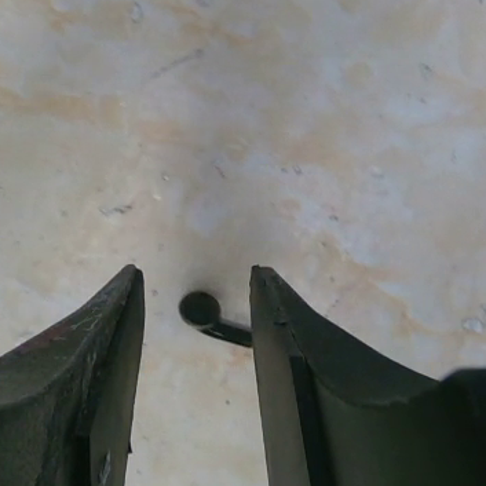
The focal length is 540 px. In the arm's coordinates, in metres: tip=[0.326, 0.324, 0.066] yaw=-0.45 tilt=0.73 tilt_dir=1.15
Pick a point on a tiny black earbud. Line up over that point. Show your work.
Tiny black earbud: at (200, 307)
Where the gripper would land: (205, 237)
Error right in the image ≈ -0.002 m
Error up in the image ≈ -0.026 m
Image right, in the arm's axes = (cos(yaw), sin(yaw)) = (cos(-0.45), sin(-0.45)) = (0.900, -0.435)
Image up, in the arm's axes = (-sin(yaw), cos(yaw)) = (0.435, 0.900)
Move = error right * image right + error up * image up = -0.002 * (0.900, -0.435) + (-0.026) * (0.435, 0.900) = (-0.013, -0.023) m
Target = tip + move = (0.326, 0.324) + (-0.013, -0.023) = (0.313, 0.301) m
Length of the move = sqrt((-0.013)^2 + (-0.023)^2) = 0.026 m
Lined up before the move (within 0.02 m)? 0.026 >= 0.02, so no
